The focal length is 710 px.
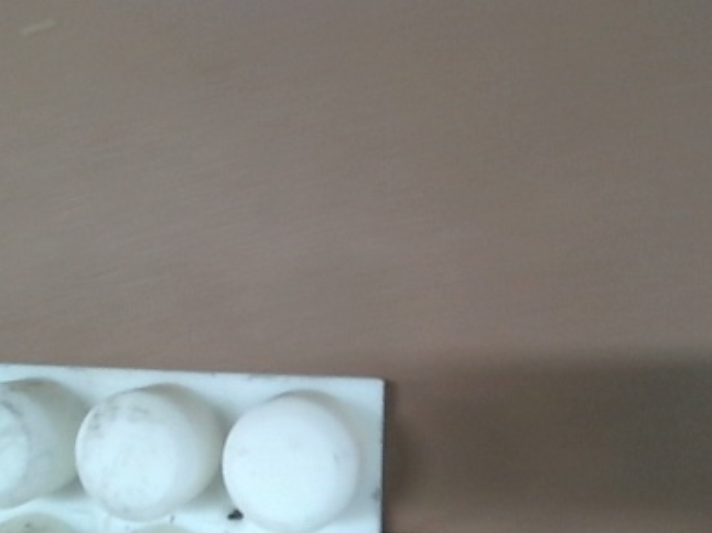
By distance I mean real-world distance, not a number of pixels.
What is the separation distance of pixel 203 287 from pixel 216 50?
0.185 feet

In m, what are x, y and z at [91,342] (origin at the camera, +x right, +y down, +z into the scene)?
(-0.065, 0.019, 0.171)

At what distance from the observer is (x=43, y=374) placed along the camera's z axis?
16.4 centimetres

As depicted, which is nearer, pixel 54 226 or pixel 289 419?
pixel 289 419

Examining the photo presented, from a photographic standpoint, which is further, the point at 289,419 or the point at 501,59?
the point at 501,59

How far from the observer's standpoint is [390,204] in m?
0.163

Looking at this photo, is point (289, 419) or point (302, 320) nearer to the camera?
point (289, 419)

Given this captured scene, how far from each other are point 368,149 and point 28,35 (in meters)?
0.092

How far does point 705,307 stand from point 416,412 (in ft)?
0.212

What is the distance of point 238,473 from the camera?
0.437ft

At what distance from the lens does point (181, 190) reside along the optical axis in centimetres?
17.0

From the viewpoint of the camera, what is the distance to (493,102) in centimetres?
16.1

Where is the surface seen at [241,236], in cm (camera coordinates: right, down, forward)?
(-2.7, -0.7, 16.7)

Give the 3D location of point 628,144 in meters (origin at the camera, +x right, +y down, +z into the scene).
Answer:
(0.058, -0.026, 0.156)

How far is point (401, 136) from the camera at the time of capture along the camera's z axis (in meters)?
0.163

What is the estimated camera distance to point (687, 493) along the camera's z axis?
0.149 m

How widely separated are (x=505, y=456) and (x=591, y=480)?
0.019 metres

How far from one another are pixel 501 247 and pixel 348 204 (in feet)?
0.116

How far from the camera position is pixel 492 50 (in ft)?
0.531

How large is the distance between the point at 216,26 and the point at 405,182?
0.059 metres

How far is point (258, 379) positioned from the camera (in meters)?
0.157
